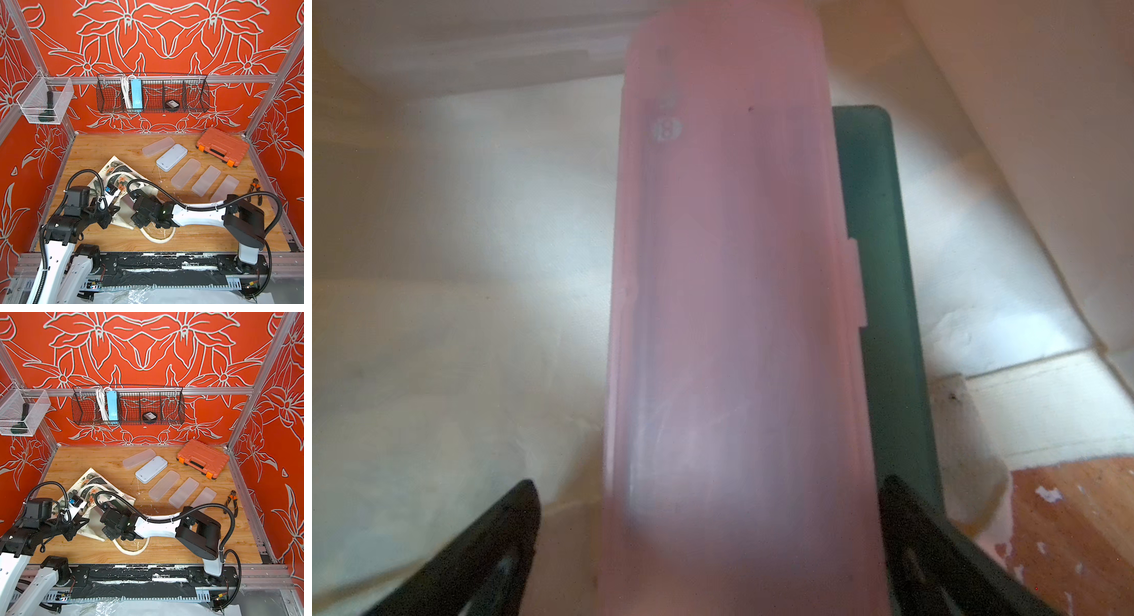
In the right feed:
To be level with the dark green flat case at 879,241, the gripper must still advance 5 centimetres.
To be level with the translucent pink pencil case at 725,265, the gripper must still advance 4 centimetres.
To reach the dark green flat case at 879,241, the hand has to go right.
